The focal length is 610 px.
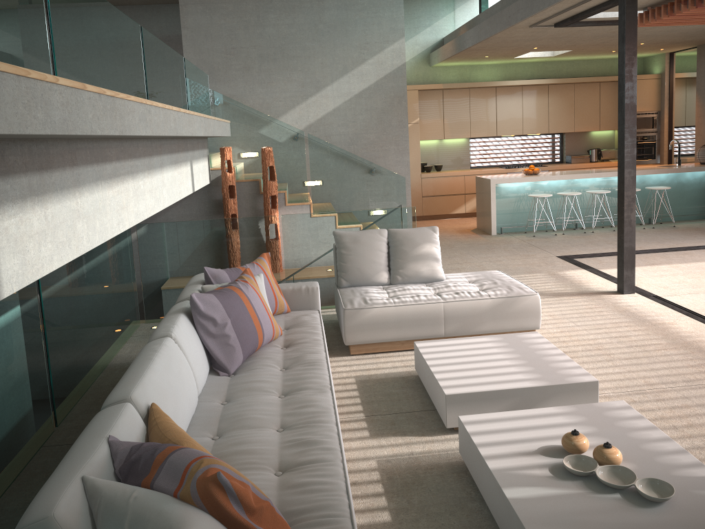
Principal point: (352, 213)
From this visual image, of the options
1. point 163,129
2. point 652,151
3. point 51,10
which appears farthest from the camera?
point 652,151

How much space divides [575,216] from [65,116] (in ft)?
29.2

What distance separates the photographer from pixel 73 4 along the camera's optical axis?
2869 mm

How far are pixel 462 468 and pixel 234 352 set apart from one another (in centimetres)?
142

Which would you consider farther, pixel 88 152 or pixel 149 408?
pixel 88 152

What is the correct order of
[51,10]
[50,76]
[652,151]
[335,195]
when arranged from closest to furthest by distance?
1. [50,76]
2. [51,10]
3. [335,195]
4. [652,151]

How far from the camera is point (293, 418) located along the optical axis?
2.91 metres

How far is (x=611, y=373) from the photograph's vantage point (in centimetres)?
419

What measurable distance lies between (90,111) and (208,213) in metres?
5.57

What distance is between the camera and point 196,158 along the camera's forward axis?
22.2 feet

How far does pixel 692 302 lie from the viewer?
227 inches

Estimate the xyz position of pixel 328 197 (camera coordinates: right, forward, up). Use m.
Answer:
(-0.32, 8.09, 0.21)

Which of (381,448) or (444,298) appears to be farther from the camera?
(444,298)

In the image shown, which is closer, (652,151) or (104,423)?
(104,423)

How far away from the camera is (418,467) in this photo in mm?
3148

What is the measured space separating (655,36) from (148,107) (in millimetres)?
8501

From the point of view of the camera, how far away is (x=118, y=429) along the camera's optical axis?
6.96 ft

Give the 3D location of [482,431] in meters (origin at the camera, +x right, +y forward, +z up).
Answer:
(0.64, 2.98, -1.07)

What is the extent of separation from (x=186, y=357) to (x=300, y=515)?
1247 millimetres

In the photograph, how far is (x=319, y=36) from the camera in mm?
9109

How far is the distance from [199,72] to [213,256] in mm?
2207

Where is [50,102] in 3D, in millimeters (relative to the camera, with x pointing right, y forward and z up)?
(-989, 1993, 364)

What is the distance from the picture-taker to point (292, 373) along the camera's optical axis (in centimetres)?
343
